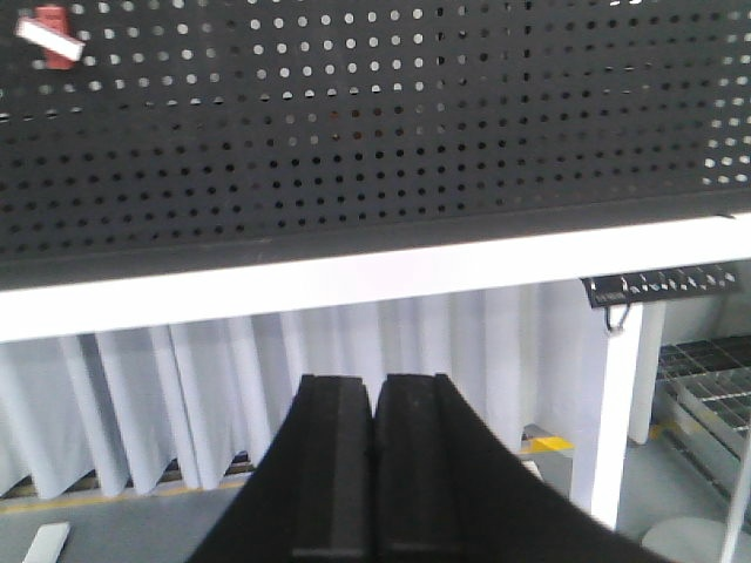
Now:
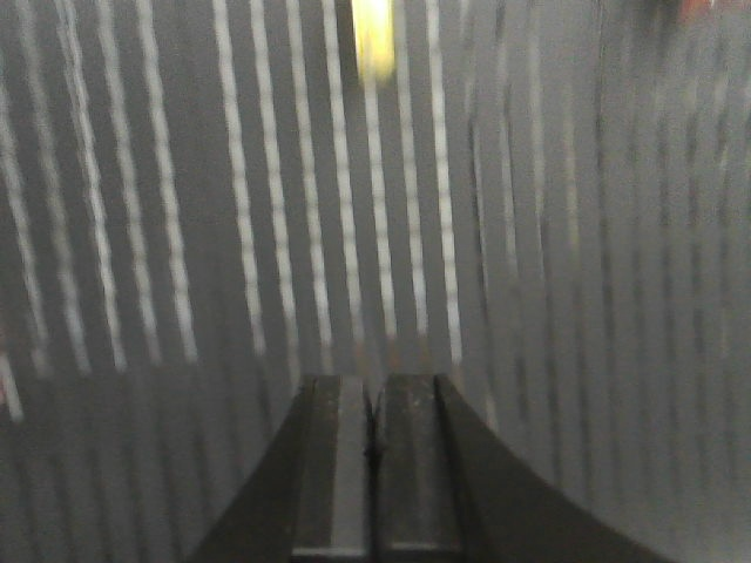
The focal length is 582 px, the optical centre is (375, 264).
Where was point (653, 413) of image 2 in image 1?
[532, 68]
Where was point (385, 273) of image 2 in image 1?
out of view
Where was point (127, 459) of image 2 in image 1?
[161, 75]
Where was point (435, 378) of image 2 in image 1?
on the gripper
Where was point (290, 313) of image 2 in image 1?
out of view
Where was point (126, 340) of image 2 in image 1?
out of view
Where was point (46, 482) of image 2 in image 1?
[106, 89]
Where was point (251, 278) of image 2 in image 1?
out of view
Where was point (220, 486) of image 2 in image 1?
[226, 100]
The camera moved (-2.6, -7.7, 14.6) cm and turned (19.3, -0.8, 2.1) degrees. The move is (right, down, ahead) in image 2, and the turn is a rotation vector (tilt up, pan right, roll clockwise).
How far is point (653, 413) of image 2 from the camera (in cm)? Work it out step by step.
Same point in image 1: (532, 68)
Lens distortion: small
With the camera's turn undone = (532, 68) rotated by (-19.3, 0.8, -2.1) degrees = (529, 265)
Shift in y = 265 - 413 = -148 px
Pixels from centre = 265 - 264 = 1 px
Depth = (focal length * move down - pixels from centre * move ahead) / shift = (582 * (-7.7) - 1 * 14.6) / (-148) = (-4481.4 - 14.6) / (-148) = -4496 / (-148) = 30.4 cm
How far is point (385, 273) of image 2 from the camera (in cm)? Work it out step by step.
Same point in image 1: out of view, so can't triangulate
Depth ≈ 28.3 cm
